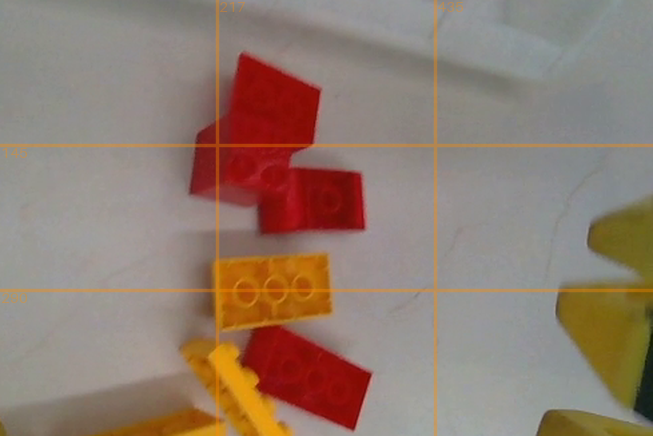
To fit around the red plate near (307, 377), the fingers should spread 0.030 m.
